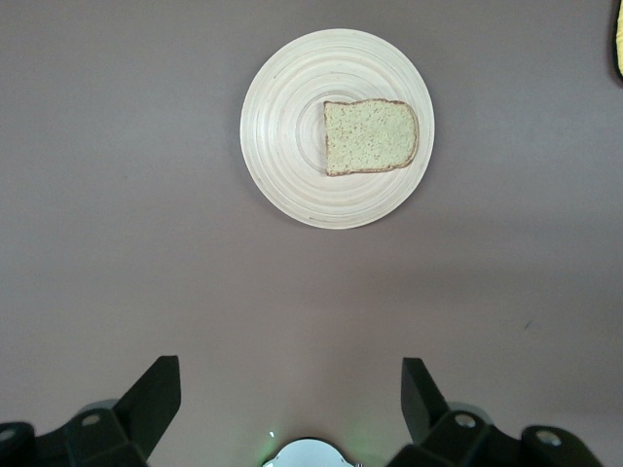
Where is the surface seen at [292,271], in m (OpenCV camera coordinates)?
(-0.039, 0.061, 0.674)

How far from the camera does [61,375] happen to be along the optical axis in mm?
733

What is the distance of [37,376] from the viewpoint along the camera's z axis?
73.6 cm

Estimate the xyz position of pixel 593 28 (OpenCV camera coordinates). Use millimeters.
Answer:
(426, -320, 574)

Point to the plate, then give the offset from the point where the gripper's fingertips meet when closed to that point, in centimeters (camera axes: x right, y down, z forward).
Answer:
(283, 125), offset (-4.0, -24.5, 45.1)

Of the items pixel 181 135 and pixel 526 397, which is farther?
pixel 526 397

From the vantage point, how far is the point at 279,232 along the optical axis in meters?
0.664

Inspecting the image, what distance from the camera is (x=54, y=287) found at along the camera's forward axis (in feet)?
2.296

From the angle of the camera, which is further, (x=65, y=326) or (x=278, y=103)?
(x=65, y=326)

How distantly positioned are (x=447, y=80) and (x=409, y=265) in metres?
0.311

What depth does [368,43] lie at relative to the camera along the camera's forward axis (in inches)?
22.25

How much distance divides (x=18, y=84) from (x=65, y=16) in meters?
0.142

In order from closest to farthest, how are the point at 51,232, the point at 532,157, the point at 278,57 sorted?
1. the point at 278,57
2. the point at 532,157
3. the point at 51,232

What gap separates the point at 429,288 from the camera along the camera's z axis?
0.666 metres

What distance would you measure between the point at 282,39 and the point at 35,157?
476 mm

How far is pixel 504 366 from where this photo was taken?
0.685 metres

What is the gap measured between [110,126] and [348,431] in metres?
0.706

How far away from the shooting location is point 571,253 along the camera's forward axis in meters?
0.640
